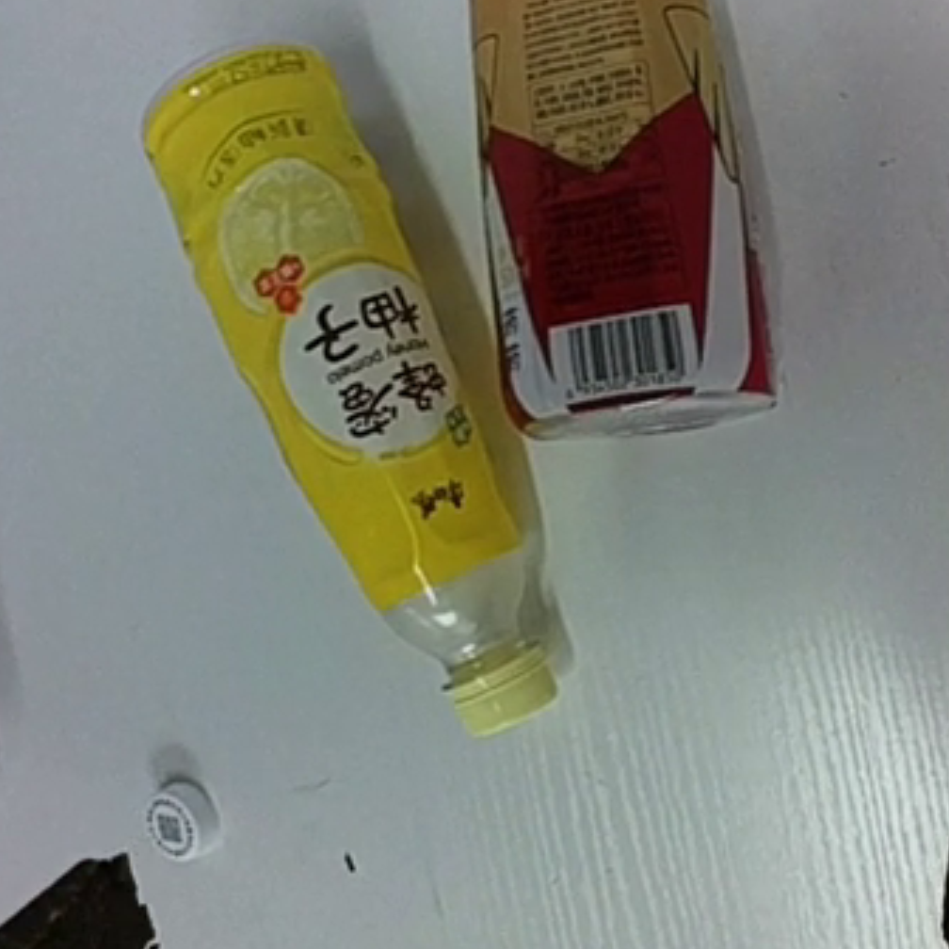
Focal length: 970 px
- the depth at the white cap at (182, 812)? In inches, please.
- Roughly 13.2 inches.
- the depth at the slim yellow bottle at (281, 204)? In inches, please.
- Roughly 10.3 inches.
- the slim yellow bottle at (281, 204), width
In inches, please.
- Something like 2.1 inches.
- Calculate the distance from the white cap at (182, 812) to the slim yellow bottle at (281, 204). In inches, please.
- 9.1 inches
